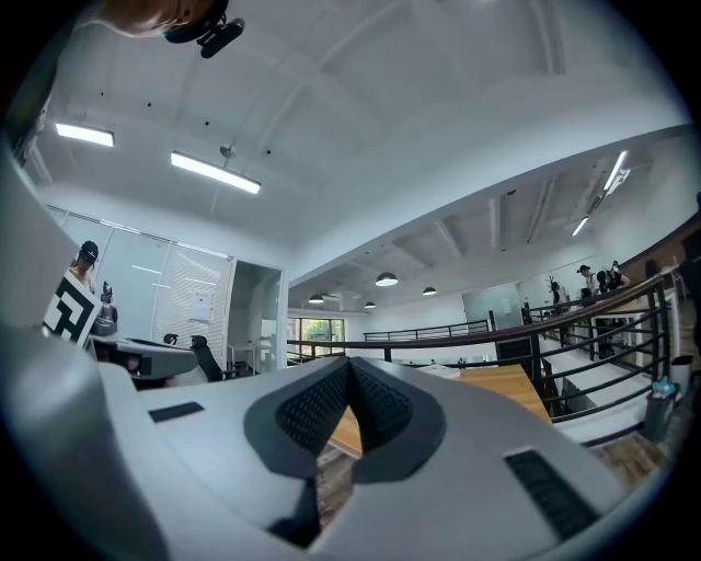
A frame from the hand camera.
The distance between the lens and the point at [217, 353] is 1.997 meters.
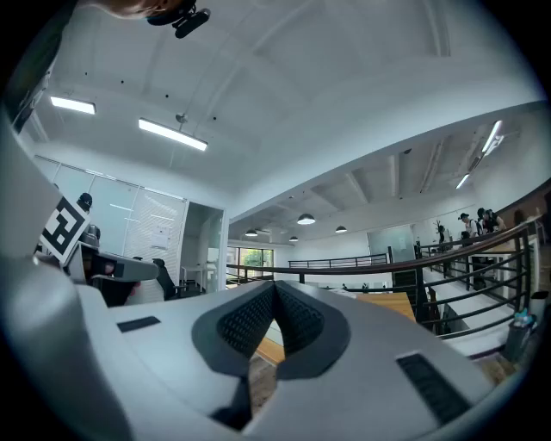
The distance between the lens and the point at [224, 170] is 3.508 meters.
